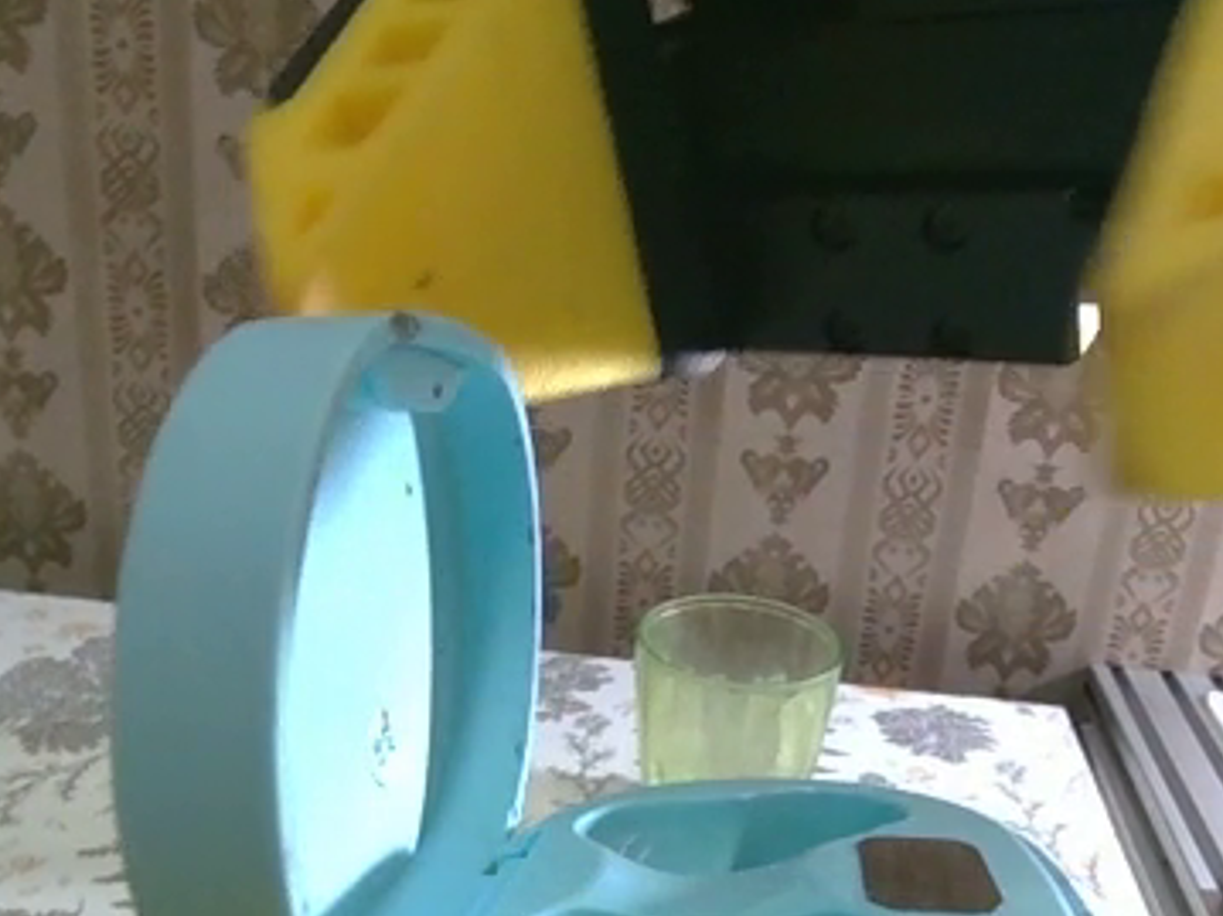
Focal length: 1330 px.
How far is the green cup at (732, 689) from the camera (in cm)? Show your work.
Actual size ≈ 7.7 cm
Edge pixels: (638, 689), (836, 689)
Size in pixels = 836 - 638 = 198 px
Distance from the camera = focal length · actual size / size in pixels = 1330 · 7.7 / 198 = 51.7 cm
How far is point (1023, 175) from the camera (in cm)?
16.1
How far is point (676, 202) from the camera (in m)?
0.176
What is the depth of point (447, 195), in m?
0.135
